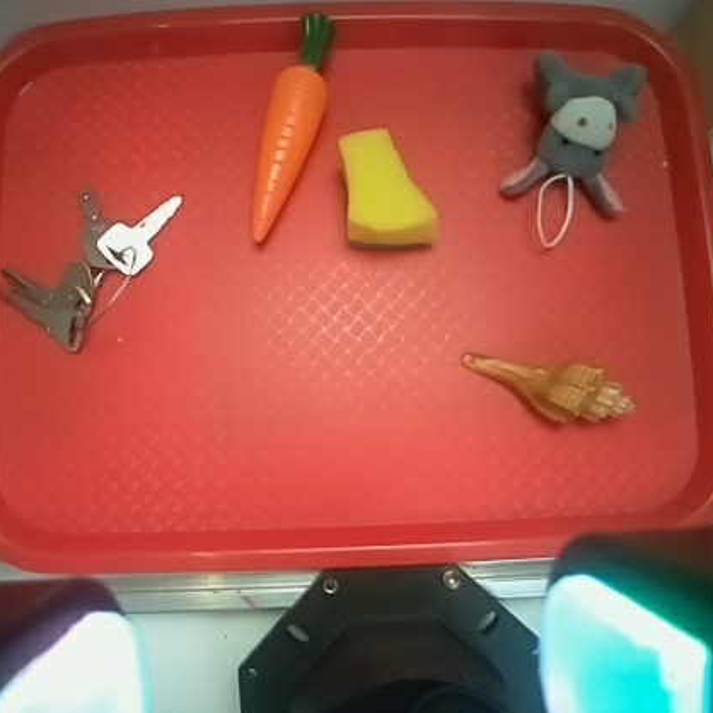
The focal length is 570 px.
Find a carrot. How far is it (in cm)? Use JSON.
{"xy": [287, 123], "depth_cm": 28.8}
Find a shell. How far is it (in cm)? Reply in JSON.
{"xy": [555, 391], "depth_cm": 28.1}
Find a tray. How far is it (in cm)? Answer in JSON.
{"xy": [345, 512], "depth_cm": 29.1}
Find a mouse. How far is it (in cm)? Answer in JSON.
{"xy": [577, 133], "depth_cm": 27.4}
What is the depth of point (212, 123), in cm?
31.2
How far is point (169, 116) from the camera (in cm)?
31.2
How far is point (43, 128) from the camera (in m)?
0.313
